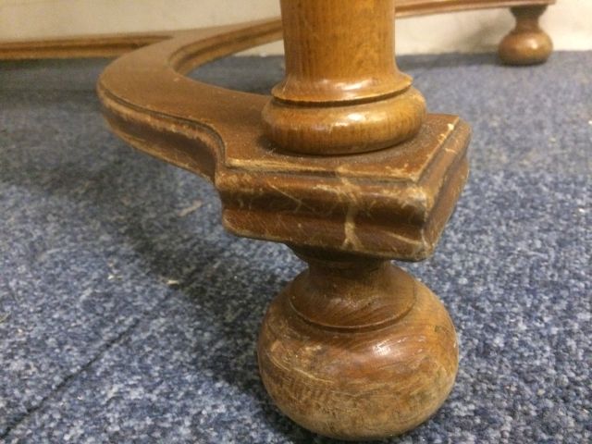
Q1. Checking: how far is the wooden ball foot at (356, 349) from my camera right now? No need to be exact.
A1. 14 inches.

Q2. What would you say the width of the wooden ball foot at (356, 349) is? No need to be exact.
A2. 3 inches.

